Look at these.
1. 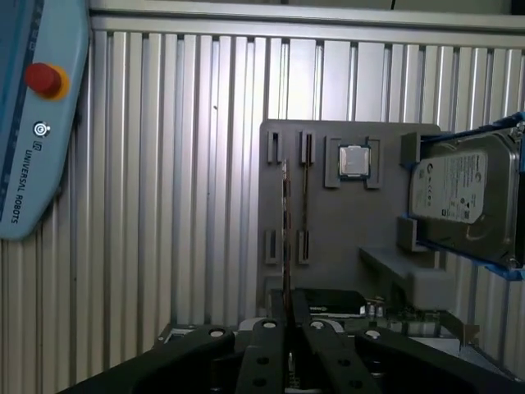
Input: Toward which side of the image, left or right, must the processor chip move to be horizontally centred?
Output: Left.
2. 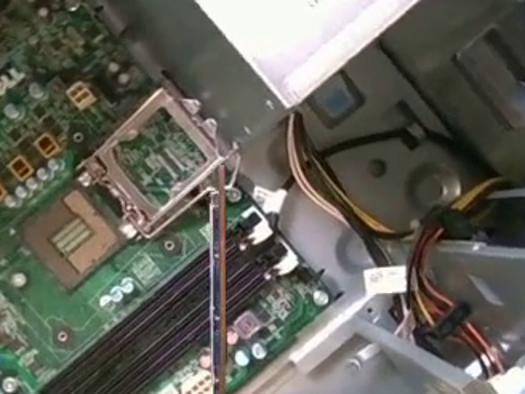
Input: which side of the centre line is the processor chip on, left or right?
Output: Left.
